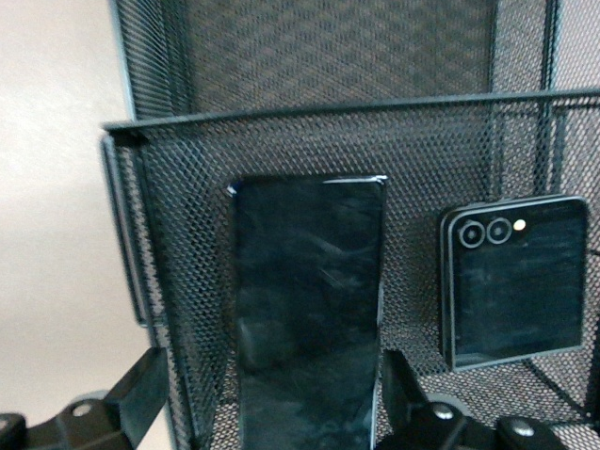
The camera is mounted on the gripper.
Query: Find the distance between the small squarish black flip phone at (514, 281) and the camera.
Result: 6.8 in
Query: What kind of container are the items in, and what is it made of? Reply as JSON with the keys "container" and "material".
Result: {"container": "basket", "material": "dark mesh"}
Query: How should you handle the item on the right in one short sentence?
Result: Grip it gently by its edges and avoid pressing on the camera lenses.
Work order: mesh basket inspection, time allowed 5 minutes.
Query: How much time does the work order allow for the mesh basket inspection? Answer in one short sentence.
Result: The work order allows 5 minutes.
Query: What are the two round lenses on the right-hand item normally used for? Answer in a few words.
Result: Taking photos and videos.
